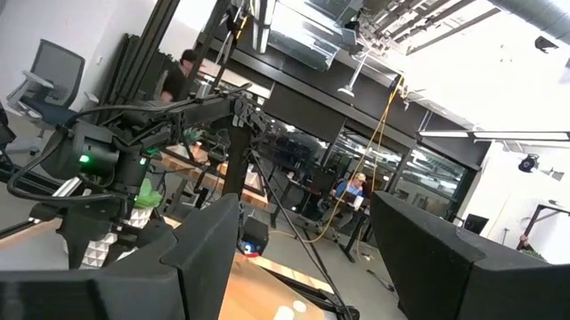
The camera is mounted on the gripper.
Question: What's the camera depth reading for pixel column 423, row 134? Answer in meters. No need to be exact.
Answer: 4.8 m

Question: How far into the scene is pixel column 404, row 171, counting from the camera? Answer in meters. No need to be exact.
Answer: 4.8 m

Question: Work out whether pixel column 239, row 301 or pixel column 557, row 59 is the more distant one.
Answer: pixel column 557, row 59

